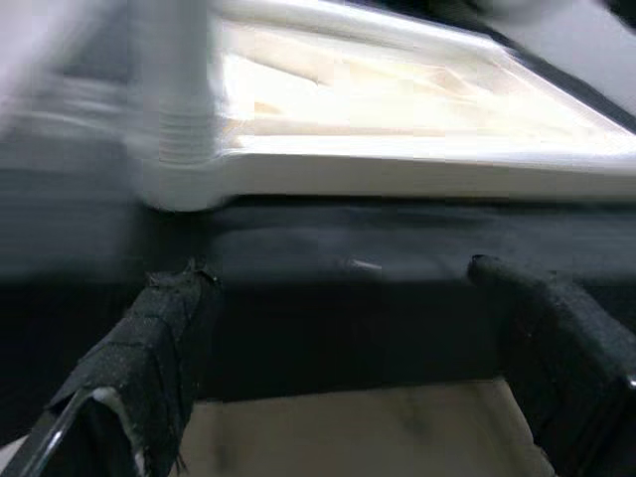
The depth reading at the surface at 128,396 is 6 cm.
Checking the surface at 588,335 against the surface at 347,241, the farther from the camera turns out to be the surface at 347,241.
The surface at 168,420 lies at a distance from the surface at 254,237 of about 11 cm.
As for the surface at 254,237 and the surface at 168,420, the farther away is the surface at 254,237.
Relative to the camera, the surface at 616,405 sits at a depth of 6 cm.
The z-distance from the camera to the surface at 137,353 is 7 cm.
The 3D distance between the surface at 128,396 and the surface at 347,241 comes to 14 cm.
